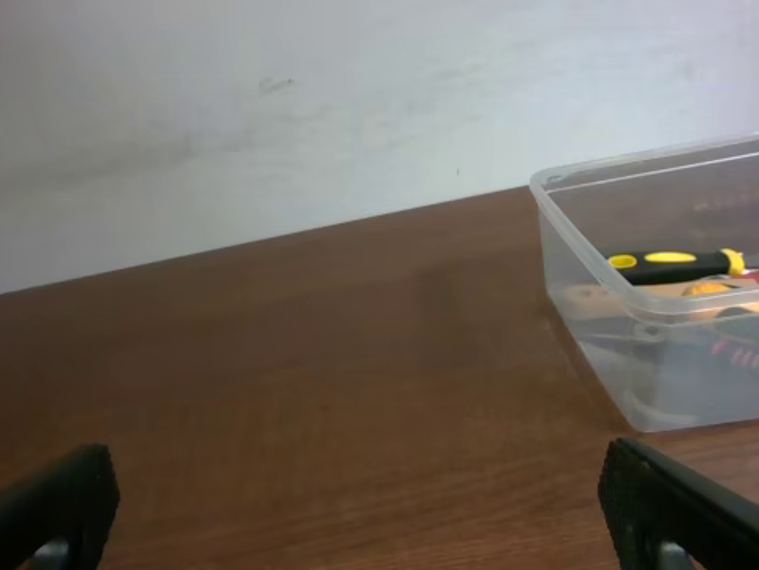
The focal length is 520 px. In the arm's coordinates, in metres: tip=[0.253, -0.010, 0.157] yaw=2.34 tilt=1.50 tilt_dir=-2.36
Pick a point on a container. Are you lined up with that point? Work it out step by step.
Container: pixel (725, 195)
Where the gripper would land, going straight down: below the image
Offset right in the image ≈ 0.262 m
Offset up in the image ≈ 0.303 m
Image right, in the arm's axes = (cos(yaw), sin(yaw)) = (cos(2.34), sin(2.34)) = (-0.696, 0.718)
Image up, in the arm's axes = (-sin(yaw), cos(yaw)) = (-0.718, -0.696)
Move = offset right * image right + offset up * image up = 0.262 * (-0.696, 0.718) + 0.303 * (-0.718, -0.696) = (-0.400, -0.023) m
New position = tip + move = (0.253, -0.010) + (-0.400, -0.023) = (-0.147, -0.033) m
Distance to move = sqrt((-0.400)^2 + (-0.023)^2) = 0.401 m
Lined up (within 0.02 m)? 0.401 >= 0.02, so no
